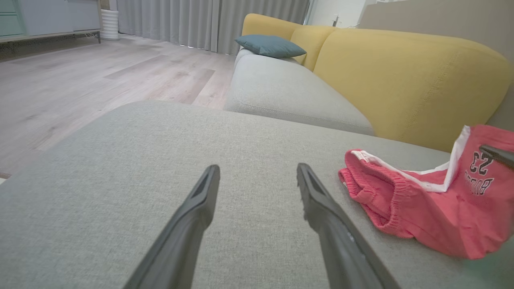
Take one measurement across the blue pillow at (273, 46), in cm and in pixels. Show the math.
Real size ≈ 64.3 cm
Endpoints: (236, 39), (306, 53)
Size in the image = sqrt((306 - 236)^2 + (53 - 39)^2) = 71 px
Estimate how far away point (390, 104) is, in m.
0.718
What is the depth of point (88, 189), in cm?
21.5
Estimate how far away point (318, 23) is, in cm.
254.0
